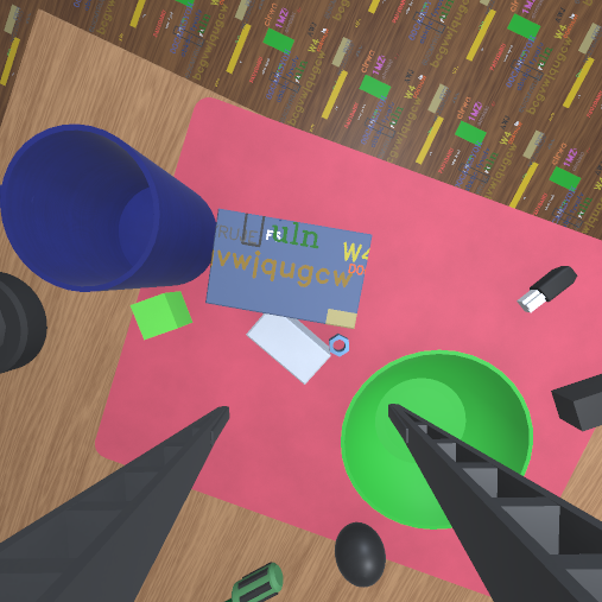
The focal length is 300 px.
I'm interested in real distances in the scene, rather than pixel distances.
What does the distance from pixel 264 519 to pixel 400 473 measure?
0.441 ft

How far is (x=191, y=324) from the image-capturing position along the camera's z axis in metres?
0.260

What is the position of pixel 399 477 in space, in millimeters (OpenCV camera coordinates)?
(84, 152, 251)

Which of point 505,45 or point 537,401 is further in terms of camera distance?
point 505,45

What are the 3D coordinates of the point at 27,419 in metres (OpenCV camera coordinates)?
(-0.253, 0.110, 0.275)

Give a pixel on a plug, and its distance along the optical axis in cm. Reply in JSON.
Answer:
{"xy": [547, 287], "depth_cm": 23.3}

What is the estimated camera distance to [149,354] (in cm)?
26.4

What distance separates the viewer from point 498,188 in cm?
89.8

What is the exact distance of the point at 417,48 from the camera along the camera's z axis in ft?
2.869

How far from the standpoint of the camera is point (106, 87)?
247 millimetres

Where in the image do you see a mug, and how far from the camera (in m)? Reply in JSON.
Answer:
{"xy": [101, 214], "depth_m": 0.229}

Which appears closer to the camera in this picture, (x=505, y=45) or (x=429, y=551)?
(x=429, y=551)

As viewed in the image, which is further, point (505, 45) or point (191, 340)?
point (505, 45)

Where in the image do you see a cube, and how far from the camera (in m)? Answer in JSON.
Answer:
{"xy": [160, 314], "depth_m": 0.231}

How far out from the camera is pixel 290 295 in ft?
0.569

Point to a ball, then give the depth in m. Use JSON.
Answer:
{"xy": [360, 555], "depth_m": 0.232}

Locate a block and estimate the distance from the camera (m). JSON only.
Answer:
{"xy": [290, 344], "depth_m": 0.224}

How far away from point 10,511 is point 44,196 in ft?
1.021

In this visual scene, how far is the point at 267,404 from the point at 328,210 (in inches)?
6.89

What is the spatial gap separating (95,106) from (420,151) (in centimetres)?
88.2

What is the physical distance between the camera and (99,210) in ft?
0.740

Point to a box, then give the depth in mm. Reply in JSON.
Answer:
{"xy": [287, 268], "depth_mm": 172}

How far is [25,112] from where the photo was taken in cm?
25.2
